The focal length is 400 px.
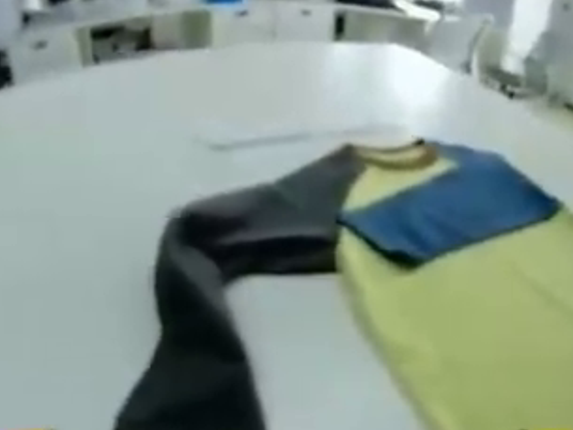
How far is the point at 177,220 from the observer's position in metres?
0.288

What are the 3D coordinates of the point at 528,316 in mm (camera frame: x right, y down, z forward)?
(204, 79, 283)

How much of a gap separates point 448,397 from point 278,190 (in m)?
0.258

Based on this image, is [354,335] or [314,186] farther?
[314,186]

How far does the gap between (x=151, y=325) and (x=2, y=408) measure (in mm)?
127

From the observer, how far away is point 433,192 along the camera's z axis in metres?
0.424

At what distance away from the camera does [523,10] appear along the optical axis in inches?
130.29

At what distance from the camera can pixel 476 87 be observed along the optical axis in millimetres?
877

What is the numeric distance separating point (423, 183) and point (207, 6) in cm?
207.4

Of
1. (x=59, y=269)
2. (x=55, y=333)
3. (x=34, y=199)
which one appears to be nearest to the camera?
(x=55, y=333)

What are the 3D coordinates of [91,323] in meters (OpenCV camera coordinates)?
(-0.144, 0.076, 0.261)

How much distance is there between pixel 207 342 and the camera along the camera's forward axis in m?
0.236

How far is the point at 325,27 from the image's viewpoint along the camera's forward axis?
240.8cm

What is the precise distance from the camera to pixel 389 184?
43.0 centimetres

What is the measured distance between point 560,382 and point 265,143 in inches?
16.45

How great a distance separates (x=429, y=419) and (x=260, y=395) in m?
0.107

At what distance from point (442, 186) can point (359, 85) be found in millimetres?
385

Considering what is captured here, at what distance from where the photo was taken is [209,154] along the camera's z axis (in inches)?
18.75

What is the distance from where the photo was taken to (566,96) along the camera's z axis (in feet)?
12.192

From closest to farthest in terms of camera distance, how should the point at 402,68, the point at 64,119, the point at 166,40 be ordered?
the point at 64,119 < the point at 402,68 < the point at 166,40

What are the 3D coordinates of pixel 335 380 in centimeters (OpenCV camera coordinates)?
(3.1, 10.3, 23.5)

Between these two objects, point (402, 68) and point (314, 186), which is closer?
point (314, 186)
